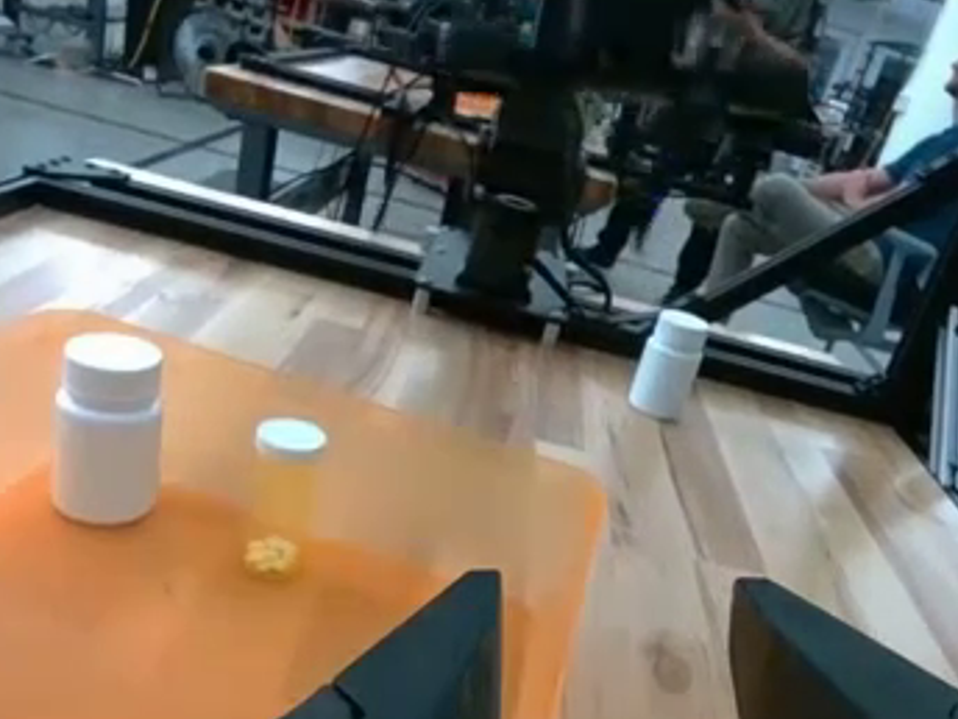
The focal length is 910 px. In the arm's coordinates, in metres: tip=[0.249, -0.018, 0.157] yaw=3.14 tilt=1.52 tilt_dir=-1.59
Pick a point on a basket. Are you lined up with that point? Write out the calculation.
Basket: at (123, 572)
Where the gripper would land, going straight down: below the picture
Offset right in the picture ≈ -0.144 m
Offset up in the picture ≈ 0.220 m
Picture right, in the arm's axes = (cos(yaw), sin(yaw)) = (cos(3.14), sin(3.14)) = (-1.000, 0.002)
Picture up, in the arm's axes = (-sin(yaw), cos(yaw)) = (-0.002, -1.000)
Move = offset right × picture right + offset up × picture up = -0.144 × (-1.000, 0.002) + 0.220 × (-0.002, -1.000) = (0.144, -0.220) m
Target = tip + move = (0.249, -0.018) + (0.144, -0.220) = (0.393, -0.238) m
Length of the move = √(0.144² + (-0.220)²) = 0.263 m
Lined up (within 0.02 m)? 0.263 ≥ 0.02, so no
